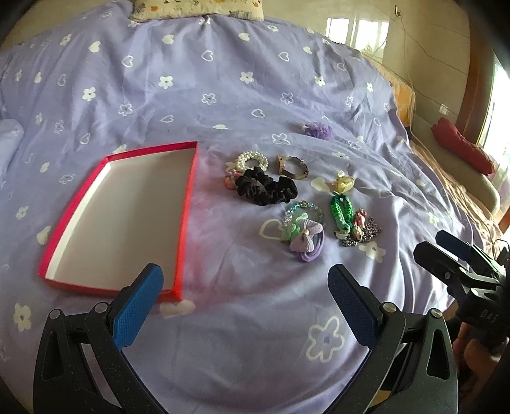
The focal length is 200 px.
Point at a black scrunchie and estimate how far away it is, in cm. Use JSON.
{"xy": [254, 184], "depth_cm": 27.5}
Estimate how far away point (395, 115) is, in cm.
59.2
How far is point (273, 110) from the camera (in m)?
0.515
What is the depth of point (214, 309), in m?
0.142
